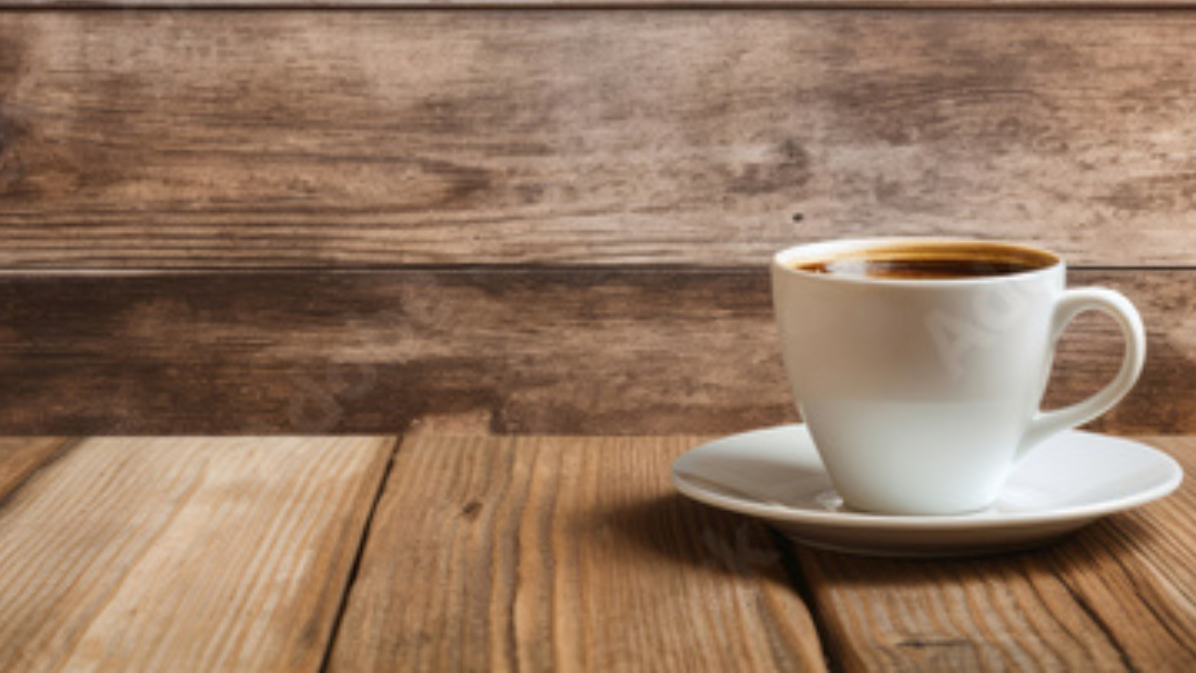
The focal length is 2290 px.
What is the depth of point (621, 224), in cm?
103.9
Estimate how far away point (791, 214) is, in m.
1.03
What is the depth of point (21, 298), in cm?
105.7
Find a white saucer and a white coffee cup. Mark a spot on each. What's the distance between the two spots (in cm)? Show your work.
White saucer: at (1011, 524), depth ≈ 64.0 cm
White coffee cup: at (931, 364), depth ≈ 65.1 cm
Difference across the image ≈ 4.8 cm
Depth difference = 65.1 - 64.0 = 1.1 cm
Total distance = √(difference across the image² + depth difference²) = √(4.8² + 1.1²) = 4.9 cm
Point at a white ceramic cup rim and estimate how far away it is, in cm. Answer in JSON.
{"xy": [911, 244], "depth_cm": 72.4}
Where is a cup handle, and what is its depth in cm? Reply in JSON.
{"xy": [1114, 384], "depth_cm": 67.7}
